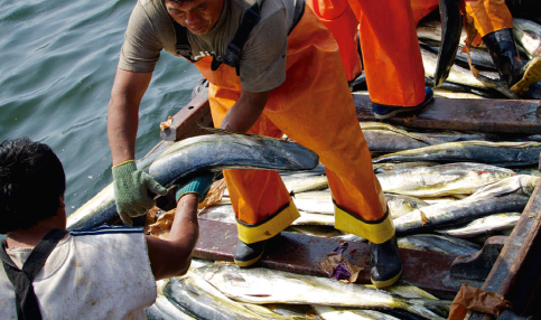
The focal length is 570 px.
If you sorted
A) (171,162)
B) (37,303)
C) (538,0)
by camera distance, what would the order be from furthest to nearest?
(538,0), (171,162), (37,303)

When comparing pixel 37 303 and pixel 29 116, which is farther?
pixel 29 116

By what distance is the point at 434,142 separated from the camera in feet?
14.8

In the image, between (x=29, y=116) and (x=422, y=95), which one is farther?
(x=29, y=116)

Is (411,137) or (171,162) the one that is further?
(411,137)

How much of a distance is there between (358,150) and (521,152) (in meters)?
1.62

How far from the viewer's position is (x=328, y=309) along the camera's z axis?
3448mm

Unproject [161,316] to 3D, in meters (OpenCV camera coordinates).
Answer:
(-0.68, 0.98, 3.69)

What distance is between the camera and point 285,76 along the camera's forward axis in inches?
109

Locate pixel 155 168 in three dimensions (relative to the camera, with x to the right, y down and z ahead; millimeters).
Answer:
(-534, 38, 2729)

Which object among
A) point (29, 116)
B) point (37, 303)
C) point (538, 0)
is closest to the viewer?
point (37, 303)

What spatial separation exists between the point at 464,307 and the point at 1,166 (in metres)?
2.07

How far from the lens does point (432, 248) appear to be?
3.66 metres

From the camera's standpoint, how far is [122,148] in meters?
2.80

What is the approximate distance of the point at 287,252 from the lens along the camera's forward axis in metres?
3.78

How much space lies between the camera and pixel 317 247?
3740 millimetres

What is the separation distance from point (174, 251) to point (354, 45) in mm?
3076

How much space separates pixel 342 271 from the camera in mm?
3552

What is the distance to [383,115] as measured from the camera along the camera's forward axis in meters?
4.64

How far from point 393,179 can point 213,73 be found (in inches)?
69.4

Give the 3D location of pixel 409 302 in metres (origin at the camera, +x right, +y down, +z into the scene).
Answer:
(0.80, 0.82, 3.28)

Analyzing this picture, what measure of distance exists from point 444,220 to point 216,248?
1.54 metres

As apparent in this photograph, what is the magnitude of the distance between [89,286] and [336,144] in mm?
1545
